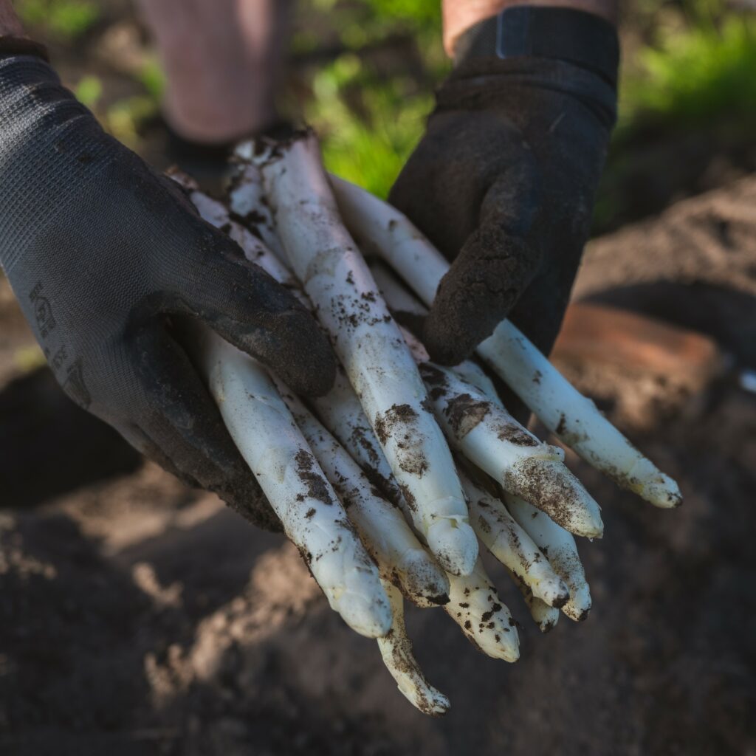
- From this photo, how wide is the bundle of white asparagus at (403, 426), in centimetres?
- approximately 13.1 cm
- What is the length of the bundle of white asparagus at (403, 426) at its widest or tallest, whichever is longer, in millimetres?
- approximately 246 mm
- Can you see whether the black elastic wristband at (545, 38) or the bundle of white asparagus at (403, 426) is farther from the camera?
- the black elastic wristband
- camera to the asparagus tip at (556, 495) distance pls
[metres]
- approximately 0.433 m
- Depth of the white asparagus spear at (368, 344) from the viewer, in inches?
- approximately 18.9 in
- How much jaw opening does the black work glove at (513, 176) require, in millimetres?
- approximately 91 mm
